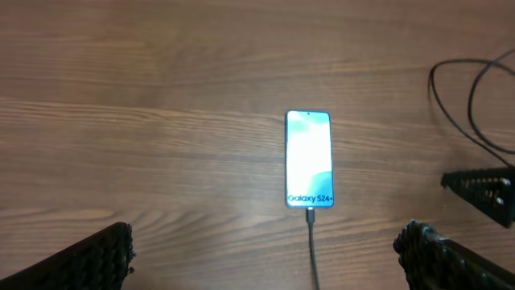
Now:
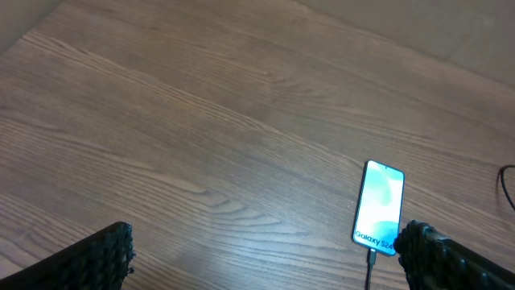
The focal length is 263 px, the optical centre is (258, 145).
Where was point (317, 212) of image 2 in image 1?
[244, 189]
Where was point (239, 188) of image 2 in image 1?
[151, 194]
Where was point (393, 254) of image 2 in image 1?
[331, 205]
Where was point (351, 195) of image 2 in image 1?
[277, 157]
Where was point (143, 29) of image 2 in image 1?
out of view
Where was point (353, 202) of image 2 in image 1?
[281, 164]
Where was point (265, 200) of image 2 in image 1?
[185, 198]
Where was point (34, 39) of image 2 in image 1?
out of view
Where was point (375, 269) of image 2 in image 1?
[316, 225]
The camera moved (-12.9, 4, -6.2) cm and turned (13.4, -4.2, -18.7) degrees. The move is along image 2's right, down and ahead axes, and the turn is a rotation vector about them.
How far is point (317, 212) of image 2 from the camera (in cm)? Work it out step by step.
In image 1: (244, 189)
Lens distortion: small
Corrected for the turn = (244, 189) rotated by (-13.4, 4.2, 18.7) degrees = (238, 250)
Parallax in x = 238 − 317 = -79 px
Pixels from centre = 238 − 258 = -20 px
Depth = (focal length × move right − pixels from centre × move ahead) / parallax = (263 × (-12.9) − (-20) × (-6.2)) / (-79) = (-3392.7 − 124) / (-79) = -3516.7 / (-79) = 44.5 cm
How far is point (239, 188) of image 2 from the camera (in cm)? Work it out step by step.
In image 1: (151, 194)
Lens distortion: small
Corrected for the turn = (151, 194) rotated by (-13.4, 4.2, 18.7) degrees = (147, 222)
Parallax in x = 147 − 239 = -92 px
Pixels from centre = 147 − 258 = -111 px
Depth = (focal length × move right − pixels from centre × move ahead) / parallax = (263 × (-12.9) − (-111) × (-6.2)) / (-92) = (-3392.7 − 688.2) / (-92) = -4080.9 / (-92) = 44.4 cm
